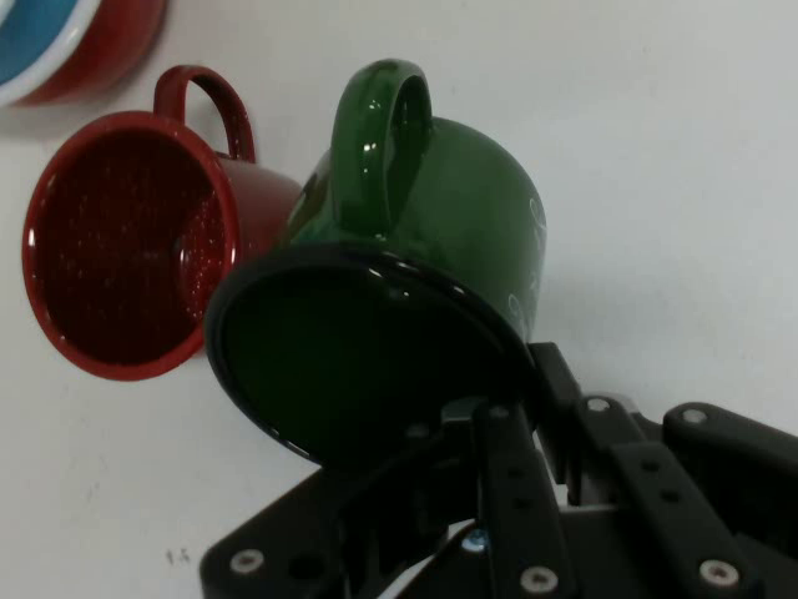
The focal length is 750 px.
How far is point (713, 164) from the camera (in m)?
0.293
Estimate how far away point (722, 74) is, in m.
0.293
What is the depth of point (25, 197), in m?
0.415
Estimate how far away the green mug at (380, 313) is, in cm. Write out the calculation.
Real size: about 10.4 cm
Edges: (294, 450), (490, 141)
Size in pixels = sqrt((490 - 294)^2 + (450 - 141)^2) = 366 px
Depth = focal length * real size / size in pixels = 750 * 10.4 / 366 = 21.3 cm
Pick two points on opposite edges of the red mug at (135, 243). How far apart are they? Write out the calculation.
Real size: about 10.3 cm
Edges: (34, 312), (254, 163)
Size in pixels = sqrt((254 - 34)^2 + (312 - 163)^2) = 266 px
